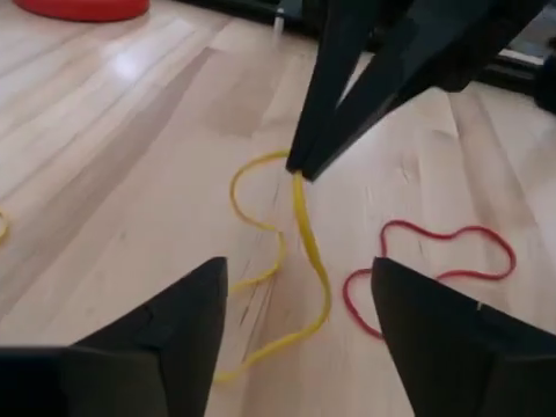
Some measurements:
direct distance the wooden table at x=68, y=138–the spot at pixel x=89, y=365: 261 mm
direct distance the spot at pixel x=312, y=153–the spot at pixel x=207, y=45: 358 mm
direct distance the spot at pixel x=257, y=313–the spot at pixel x=293, y=226: 68 mm
direct distance the spot at pixel x=434, y=141–the spot at pixel x=2, y=225: 343 mm
the wooden table at x=68, y=138 distance to camera: 258 mm
closest between the spot at pixel x=293, y=226 and the spot at pixel x=89, y=365: the spot at pixel x=89, y=365
